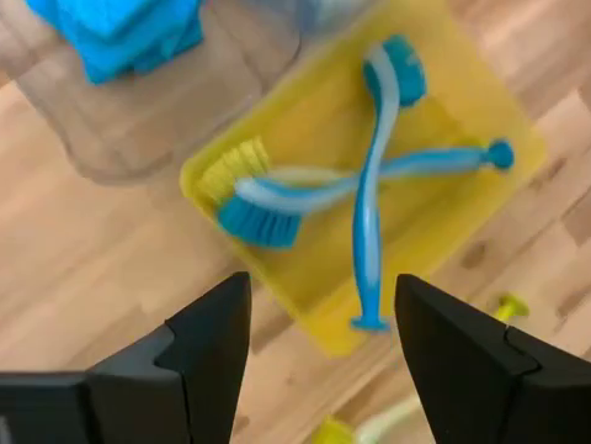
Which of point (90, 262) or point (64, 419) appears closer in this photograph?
point (64, 419)

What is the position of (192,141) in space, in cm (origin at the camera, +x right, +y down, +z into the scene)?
(-9.1, -7.2, 35.4)

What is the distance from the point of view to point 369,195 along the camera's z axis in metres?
0.310

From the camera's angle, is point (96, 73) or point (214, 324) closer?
point (214, 324)

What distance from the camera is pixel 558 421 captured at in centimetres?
5.1

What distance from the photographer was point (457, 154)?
1.140 ft

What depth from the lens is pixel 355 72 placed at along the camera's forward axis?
14.84 inches

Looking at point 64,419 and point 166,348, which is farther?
point 166,348

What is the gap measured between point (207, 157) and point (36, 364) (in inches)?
8.92

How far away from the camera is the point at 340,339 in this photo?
363 millimetres

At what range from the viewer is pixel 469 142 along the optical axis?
39.1cm

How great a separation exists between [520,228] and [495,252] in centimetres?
3.7

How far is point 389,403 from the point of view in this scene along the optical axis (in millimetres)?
377

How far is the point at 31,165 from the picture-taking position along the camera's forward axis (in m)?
0.333

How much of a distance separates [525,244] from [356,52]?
0.255 metres

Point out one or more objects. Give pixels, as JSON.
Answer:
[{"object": "clear bin", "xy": [145, 128]}]

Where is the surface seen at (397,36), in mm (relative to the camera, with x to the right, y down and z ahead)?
(92, -167, 359)

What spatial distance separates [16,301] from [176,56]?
249 millimetres
